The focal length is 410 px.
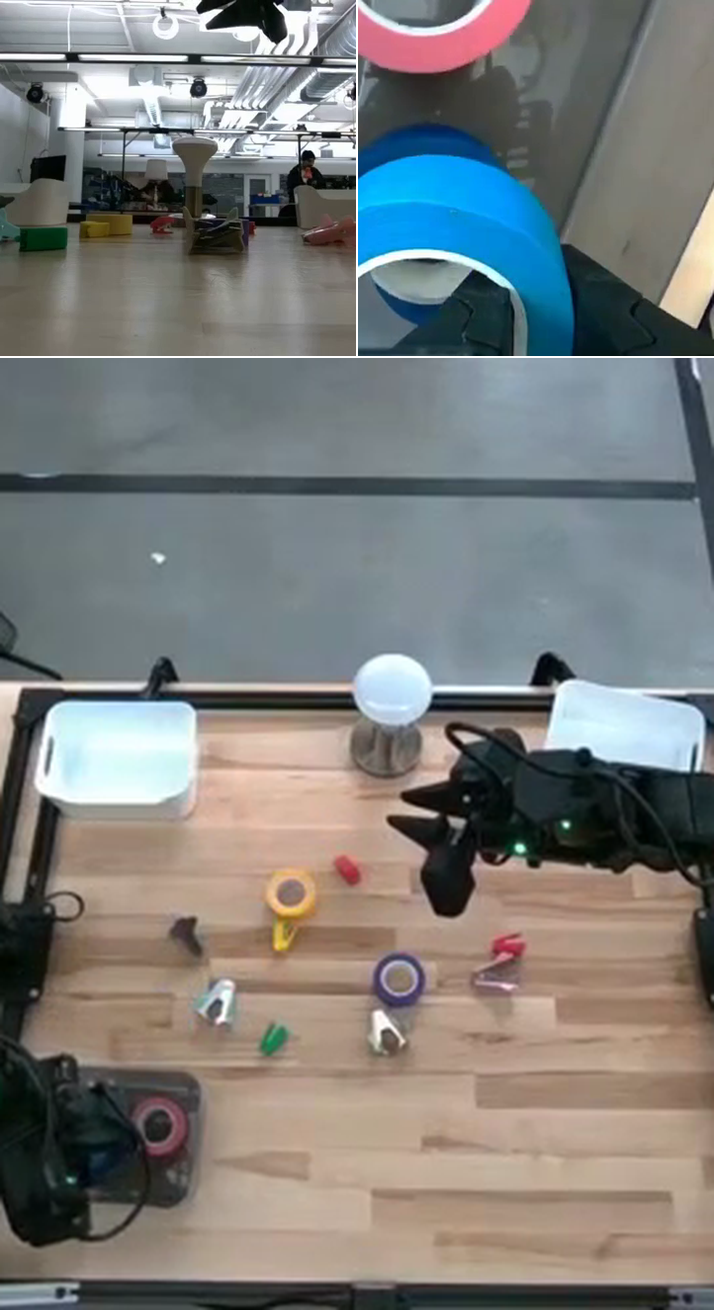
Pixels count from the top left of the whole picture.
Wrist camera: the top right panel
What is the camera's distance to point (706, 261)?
0.196 meters

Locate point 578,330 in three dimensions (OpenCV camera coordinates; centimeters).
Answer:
(0.8, 2.8, 7.4)

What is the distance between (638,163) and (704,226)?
4.7cm

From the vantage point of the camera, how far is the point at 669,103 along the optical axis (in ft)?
0.558

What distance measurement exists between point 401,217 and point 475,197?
0.015 m

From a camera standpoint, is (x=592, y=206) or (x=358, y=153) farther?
(x=592, y=206)

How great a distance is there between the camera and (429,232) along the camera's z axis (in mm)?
77

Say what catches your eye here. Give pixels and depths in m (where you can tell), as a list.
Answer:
- blue tape roll [433,261]
- pink tape roll [416,9]: 0.131 m

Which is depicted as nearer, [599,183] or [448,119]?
[448,119]

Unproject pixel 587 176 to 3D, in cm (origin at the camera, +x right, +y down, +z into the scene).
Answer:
(2.0, -0.1, 16.6)

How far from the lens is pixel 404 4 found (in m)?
0.129

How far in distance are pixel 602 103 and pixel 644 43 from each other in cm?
2.6

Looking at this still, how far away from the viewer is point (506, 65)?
146mm

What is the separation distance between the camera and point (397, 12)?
0.130m

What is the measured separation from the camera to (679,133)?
17.5 cm

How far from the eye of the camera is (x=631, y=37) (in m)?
0.157

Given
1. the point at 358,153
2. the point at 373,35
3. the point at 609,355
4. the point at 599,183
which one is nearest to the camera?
the point at 609,355

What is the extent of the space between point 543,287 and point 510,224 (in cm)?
1.4
